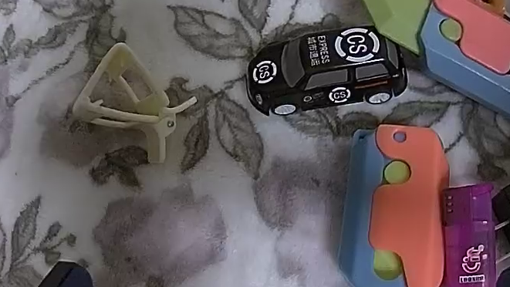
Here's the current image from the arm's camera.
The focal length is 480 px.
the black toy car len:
3 inches
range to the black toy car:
8 inches
